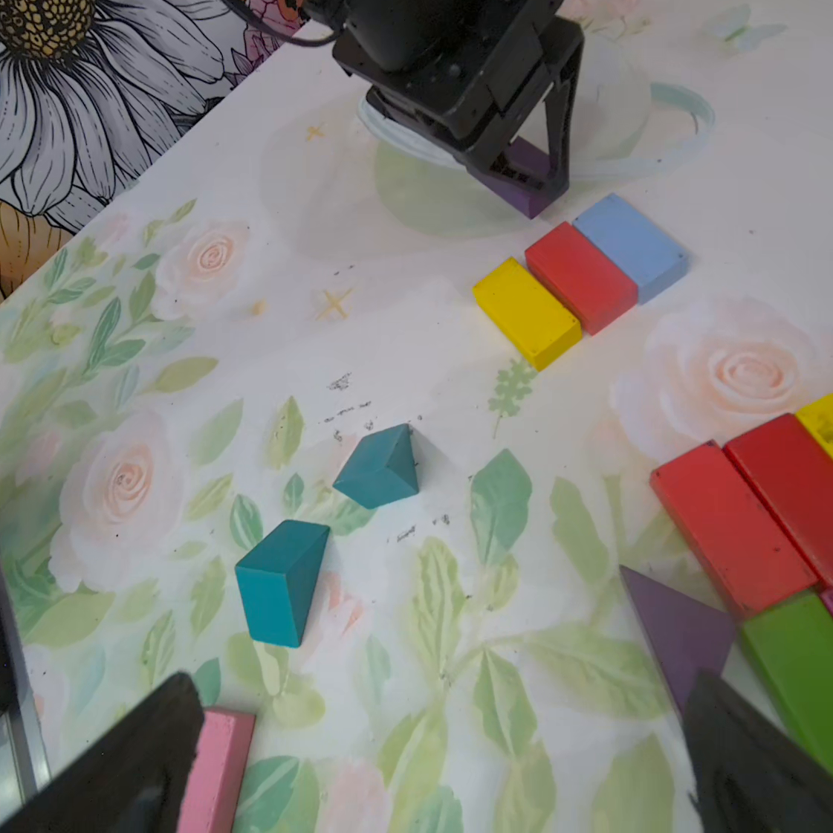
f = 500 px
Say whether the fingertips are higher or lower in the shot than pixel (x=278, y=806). Higher.
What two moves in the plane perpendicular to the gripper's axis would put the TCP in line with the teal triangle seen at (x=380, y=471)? Left 3.0 cm / down 4.6 cm.
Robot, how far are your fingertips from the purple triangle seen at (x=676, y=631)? 11.7 cm.
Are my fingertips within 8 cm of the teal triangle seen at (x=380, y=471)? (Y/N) N.
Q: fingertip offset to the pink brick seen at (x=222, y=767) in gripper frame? Left 9.7 cm / down 14.3 cm / forward 6.8 cm.
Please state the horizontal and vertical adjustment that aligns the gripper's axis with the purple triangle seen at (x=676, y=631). Right 8.2 cm / down 5.6 cm.
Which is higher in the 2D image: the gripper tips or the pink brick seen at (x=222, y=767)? The gripper tips.
